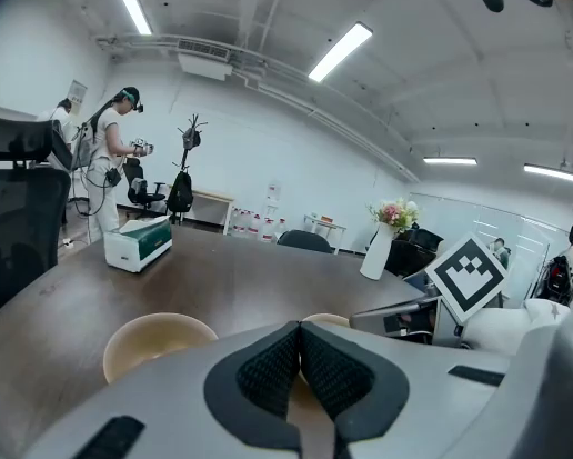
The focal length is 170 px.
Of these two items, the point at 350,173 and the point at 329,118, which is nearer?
the point at 329,118

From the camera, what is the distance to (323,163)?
3.525 m

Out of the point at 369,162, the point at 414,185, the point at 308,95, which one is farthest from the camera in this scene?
the point at 414,185

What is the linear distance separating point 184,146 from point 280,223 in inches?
80.75

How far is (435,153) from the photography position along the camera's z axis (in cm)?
345.4

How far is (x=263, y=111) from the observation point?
2.934m

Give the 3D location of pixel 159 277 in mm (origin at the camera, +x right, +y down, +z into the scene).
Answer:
(-255, 91, 286)

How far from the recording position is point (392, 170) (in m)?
4.205

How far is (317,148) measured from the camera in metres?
3.408

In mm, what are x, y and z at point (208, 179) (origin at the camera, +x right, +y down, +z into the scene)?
(-1431, -923, 2905)

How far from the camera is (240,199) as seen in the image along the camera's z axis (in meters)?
3.145

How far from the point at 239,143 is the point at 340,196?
96.39 inches

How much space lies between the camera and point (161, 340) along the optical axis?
15.2 cm

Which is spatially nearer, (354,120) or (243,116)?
(243,116)

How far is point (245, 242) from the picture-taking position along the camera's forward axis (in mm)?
643

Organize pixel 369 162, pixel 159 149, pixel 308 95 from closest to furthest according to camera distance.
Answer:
pixel 159 149
pixel 308 95
pixel 369 162

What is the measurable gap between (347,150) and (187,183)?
3393 millimetres

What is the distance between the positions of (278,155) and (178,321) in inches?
134.65

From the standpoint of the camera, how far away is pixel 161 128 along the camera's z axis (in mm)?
2455

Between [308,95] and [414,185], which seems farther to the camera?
[414,185]

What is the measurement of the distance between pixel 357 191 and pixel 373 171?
31.10 inches

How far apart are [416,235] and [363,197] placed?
3.036 metres

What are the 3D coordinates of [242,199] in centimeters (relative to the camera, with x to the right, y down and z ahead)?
(-83.6, -57.5, 315.6)
